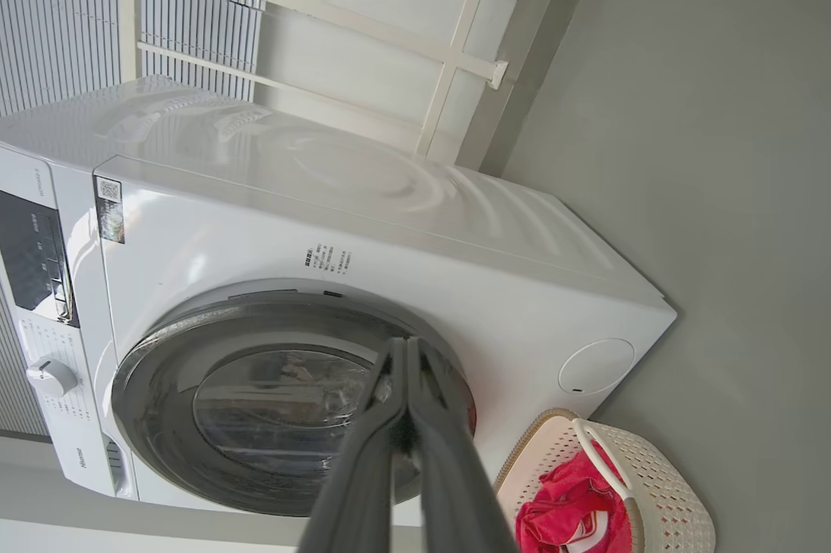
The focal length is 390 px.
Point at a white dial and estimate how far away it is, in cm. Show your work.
Pixel: (50, 375)
Endpoints: (38, 358), (65, 393)
Apparent size = √((65 − 38)² + (393 − 358)²) = 44 px
Physical size ≈ 5.6 cm
Distance from the camera = focal length × physical size ÷ apparent size = 390 × 5.6 ÷ 44 = 49.6 cm
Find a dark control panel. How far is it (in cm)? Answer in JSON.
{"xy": [32, 252], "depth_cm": 41.9}
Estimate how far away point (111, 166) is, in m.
0.39
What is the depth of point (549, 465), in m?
0.62
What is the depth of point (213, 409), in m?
0.56
